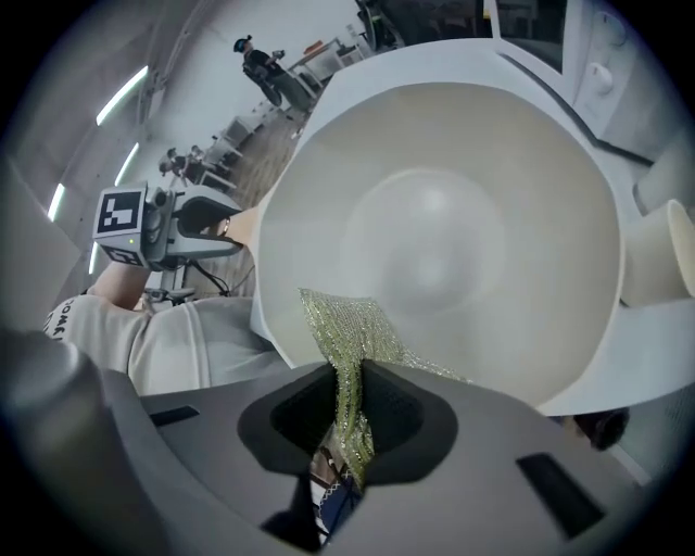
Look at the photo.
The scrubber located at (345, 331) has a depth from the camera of 107 mm.
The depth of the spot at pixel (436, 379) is 70 mm.
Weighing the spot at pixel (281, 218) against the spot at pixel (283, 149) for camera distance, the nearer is the spot at pixel (281, 218).
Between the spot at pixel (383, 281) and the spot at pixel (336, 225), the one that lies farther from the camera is the spot at pixel (336, 225).
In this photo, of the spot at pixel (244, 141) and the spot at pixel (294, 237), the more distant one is the spot at pixel (244, 141).
